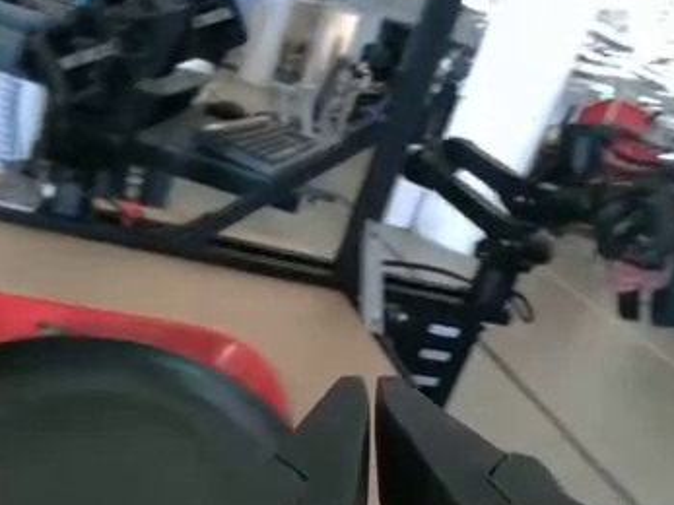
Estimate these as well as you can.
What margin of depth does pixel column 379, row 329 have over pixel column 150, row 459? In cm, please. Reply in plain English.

Approximately 30.8 centimeters.

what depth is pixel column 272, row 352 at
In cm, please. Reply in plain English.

The depth is 54.0 centimeters.

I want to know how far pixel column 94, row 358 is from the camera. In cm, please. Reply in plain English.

The camera is 40.4 centimeters from pixel column 94, row 358.

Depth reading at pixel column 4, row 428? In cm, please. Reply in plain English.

It's roughly 33.2 centimeters from the lens.

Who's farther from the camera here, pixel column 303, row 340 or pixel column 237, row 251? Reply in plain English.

Pixel column 237, row 251 is more distant.

